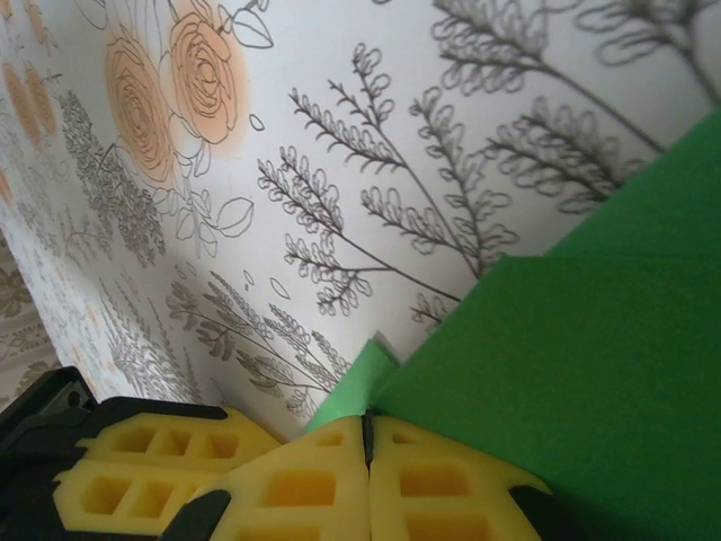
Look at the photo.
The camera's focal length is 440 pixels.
Query: Pixel (35, 242): more than 20 centimeters from the lens or not? Return JSON.
Result: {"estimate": true}
Query: Need the camera-distance difference: pixel (50, 71) minus pixel (138, 132). I need it in centimeters. Return JSON.
Result: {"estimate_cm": 3.8}
Query: distance camera pixel (76, 53)
I need it in centimeters. Return JSON.
Result: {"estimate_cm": 14.1}
Query: Let me know the depth of pixel (241, 486). I need it in centimeters. Return JSON.
Result: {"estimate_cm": 6.4}
Query: Which lies at a shorter distance from the camera: pixel (381, 312) or pixel (214, 201)? Return JSON.
Result: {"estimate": "pixel (381, 312)"}
Query: dist pixel (214, 201) to pixel (381, 312), in centimeters? Return JSON.
Result: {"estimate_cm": 5.6}
